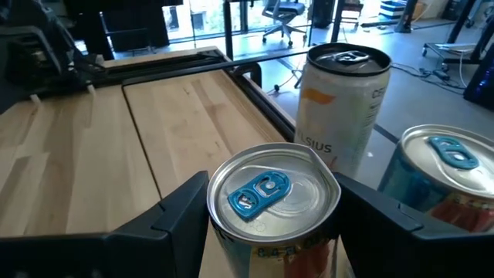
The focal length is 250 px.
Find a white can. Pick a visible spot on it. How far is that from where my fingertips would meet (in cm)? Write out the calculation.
Where the fingertips would meet: pixel (276, 182), depth ≈ 10.9 cm
White can: pixel (340, 100), depth ≈ 15.2 cm
Ahead = object depth − fingertip depth = 15.2 − 10.9 = 4.3 cm
Right of the fingertips ≈ 4.3 cm
Down from the fingertips ≈ -4.3 cm
Straight-line distance = √(ahead² + right² + down²) = √(4.3² + 4.3² + (-4.3)²) = 7.4 cm
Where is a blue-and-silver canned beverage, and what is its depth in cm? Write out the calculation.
Pixel: (272, 198)
Opposite edges: (209, 210), (333, 210)
Size in pixels = 333 − 209 = 124 px
Physical size ≈ 4.4 cm
Depth = focal length × physical size / size in pixels = 250 × 4.4 / 124 = 8.9 cm
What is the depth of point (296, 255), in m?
0.087
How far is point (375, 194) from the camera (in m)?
0.082
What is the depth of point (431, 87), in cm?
246.7
